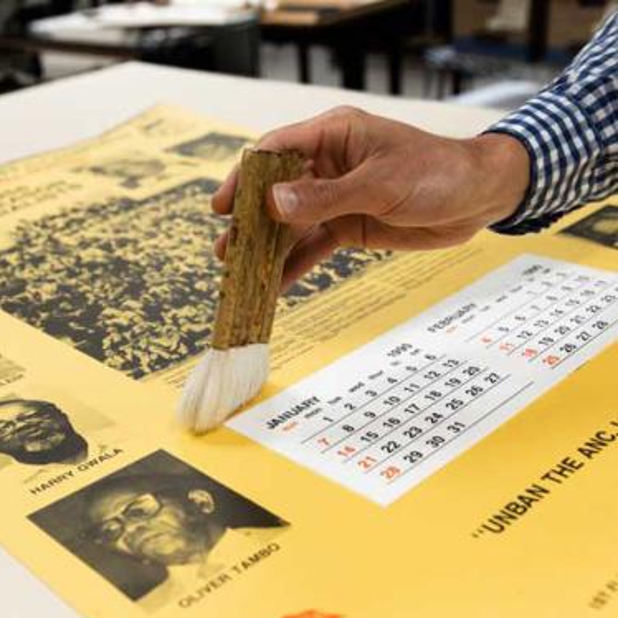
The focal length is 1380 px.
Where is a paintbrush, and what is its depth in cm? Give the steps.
Position in the image: (242, 296)
Edge pixels: (209, 428), (275, 154)
Apparent span = √((275 - 209)² + (428 - 154)²) = 282 px
Actual span ≈ 14.9 cm
Depth = focal length · actual span / apparent span = 1380 · 14.9 / 282 = 72.9 cm
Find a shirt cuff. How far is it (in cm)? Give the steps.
Position in the image: (551, 159)
Edge pixels: (537, 230), (560, 95)
Apparent span = √((560 - 537)² + (230 - 95)²) = 137 px
Actual span ≈ 8.1 cm
Depth = focal length · actual span / apparent span = 1380 · 8.1 / 137 = 81.6 cm
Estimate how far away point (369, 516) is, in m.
0.66
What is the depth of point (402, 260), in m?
0.90
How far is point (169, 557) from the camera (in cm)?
64.8
